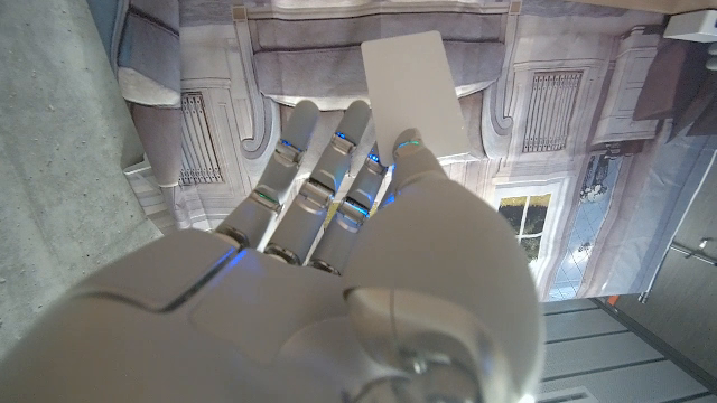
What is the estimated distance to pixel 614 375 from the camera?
4.710 ft

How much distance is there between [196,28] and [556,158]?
36.54 inches

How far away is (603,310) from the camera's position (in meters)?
1.877

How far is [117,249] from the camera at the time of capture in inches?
21.60

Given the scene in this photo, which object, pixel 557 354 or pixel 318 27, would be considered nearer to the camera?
pixel 318 27

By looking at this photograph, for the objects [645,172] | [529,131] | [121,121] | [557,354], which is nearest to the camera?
[121,121]

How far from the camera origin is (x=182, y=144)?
55.1 cm

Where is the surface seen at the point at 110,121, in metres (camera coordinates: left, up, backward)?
(0.524, 0.171, -0.535)

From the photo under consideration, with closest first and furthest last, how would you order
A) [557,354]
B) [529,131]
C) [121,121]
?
[121,121], [529,131], [557,354]

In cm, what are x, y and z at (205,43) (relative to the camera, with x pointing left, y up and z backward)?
(29.1, 29.9, -48.8)

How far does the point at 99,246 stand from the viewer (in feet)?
1.644

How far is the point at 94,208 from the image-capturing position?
491mm

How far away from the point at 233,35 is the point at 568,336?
2.380 m

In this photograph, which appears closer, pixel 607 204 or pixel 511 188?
pixel 511 188

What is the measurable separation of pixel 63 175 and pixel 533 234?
1.135 m

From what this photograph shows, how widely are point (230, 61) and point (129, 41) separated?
165 millimetres

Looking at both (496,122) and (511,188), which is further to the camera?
(511,188)

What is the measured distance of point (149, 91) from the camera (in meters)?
0.474

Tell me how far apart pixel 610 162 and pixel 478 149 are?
44.5 centimetres

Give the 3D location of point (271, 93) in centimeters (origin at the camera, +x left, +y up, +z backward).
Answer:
(17.8, 22.9, -53.9)

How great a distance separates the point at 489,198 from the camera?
724mm

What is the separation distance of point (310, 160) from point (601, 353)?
2.151 metres

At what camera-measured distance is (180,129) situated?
52.3cm
